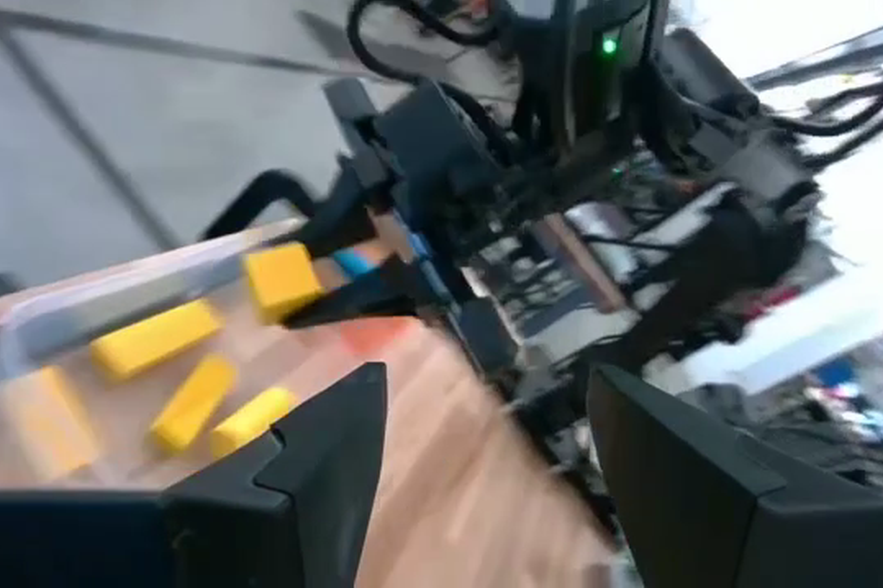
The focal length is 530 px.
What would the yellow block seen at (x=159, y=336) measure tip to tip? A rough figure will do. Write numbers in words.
Ninety millimetres.
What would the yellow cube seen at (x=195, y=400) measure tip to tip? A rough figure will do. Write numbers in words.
Seventy-four millimetres.
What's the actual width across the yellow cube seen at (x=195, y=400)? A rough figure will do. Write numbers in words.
Twenty-seven millimetres.
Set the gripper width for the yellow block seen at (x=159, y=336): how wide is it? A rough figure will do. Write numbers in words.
Thirty-one millimetres.
